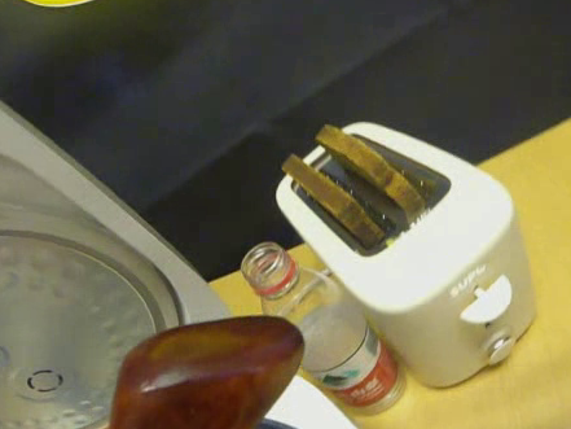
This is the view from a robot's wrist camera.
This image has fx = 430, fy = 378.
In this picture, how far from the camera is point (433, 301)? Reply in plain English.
From where the picture was taken, point (433, 301) is about 0.231 metres away.
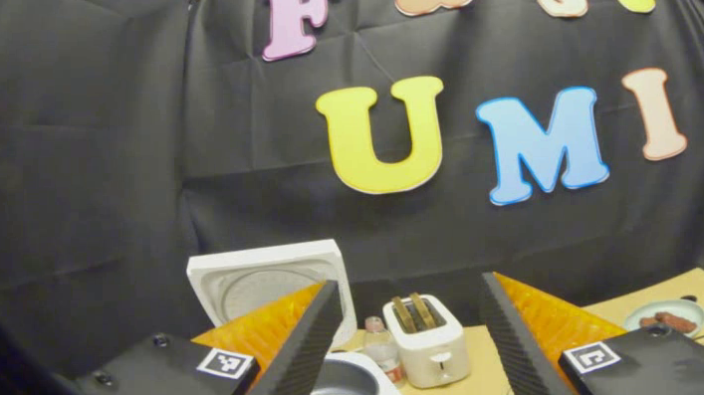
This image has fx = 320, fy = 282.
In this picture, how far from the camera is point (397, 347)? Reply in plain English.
From where the picture was taken, point (397, 347) is about 0.581 metres away.
